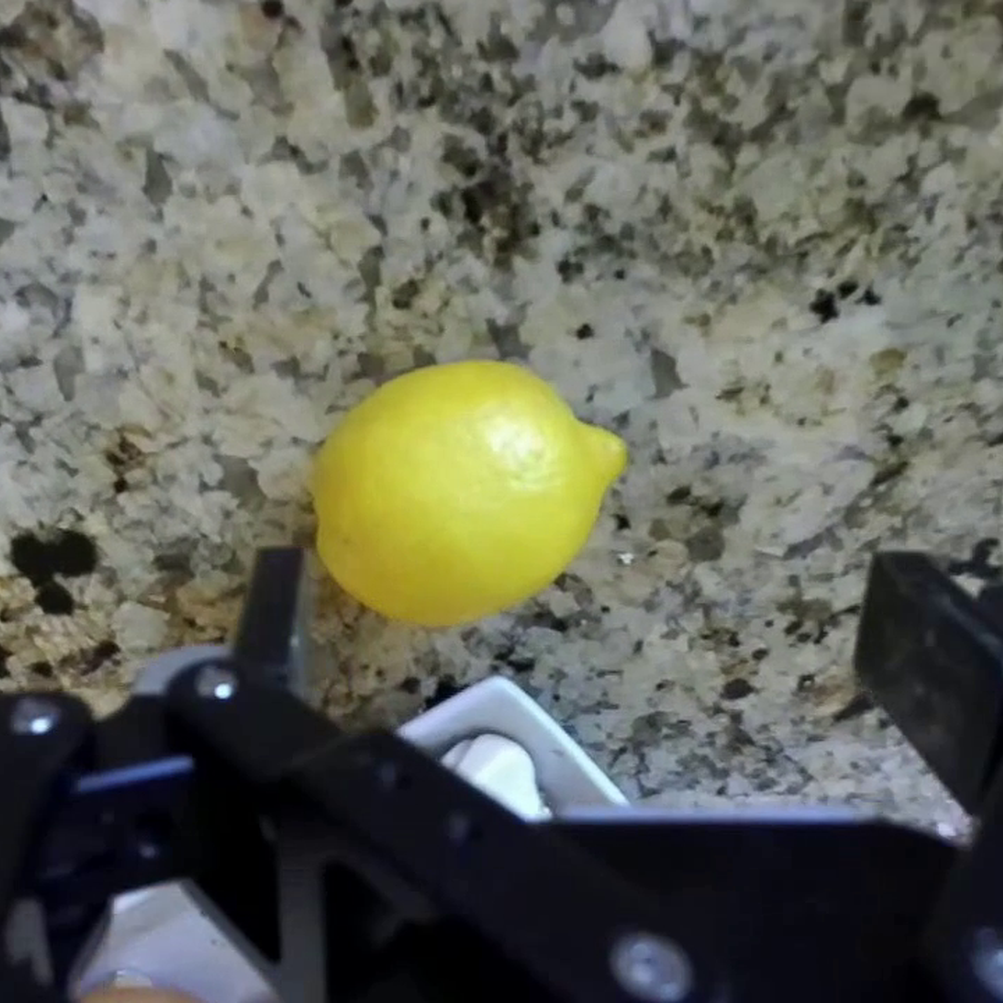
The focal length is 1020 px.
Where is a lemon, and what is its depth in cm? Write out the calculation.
Pixel: (464, 471)
Edges: (367, 605), (541, 380)
Apparent size = sqrt((541 - 367)**2 + (605 - 380)**2) = 284 px
Actual size ~ 6.2 cm
Depth = focal length * actual size / apparent size = 1020 * 6.2 / 284 = 22.3 cm
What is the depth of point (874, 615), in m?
0.157
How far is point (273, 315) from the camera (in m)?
0.240
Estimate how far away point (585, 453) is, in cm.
22.0
